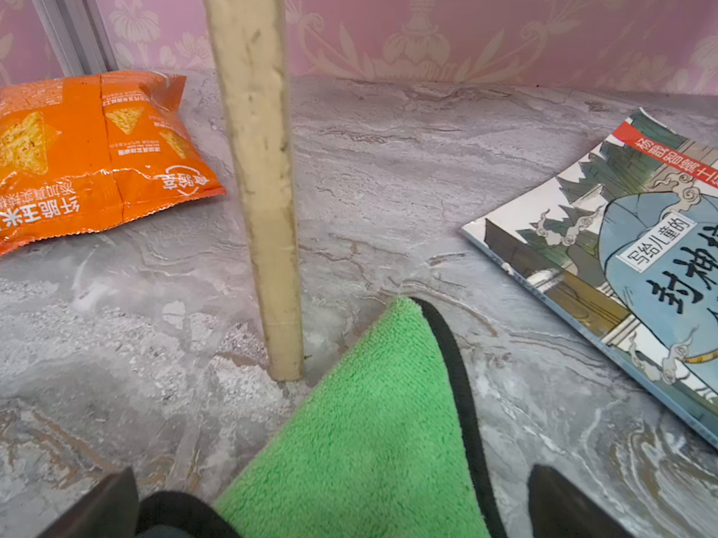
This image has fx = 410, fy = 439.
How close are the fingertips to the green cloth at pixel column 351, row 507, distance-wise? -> 5 centimeters.
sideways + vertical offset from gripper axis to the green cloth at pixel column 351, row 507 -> Right by 1 centimeter, down by 4 centimeters.
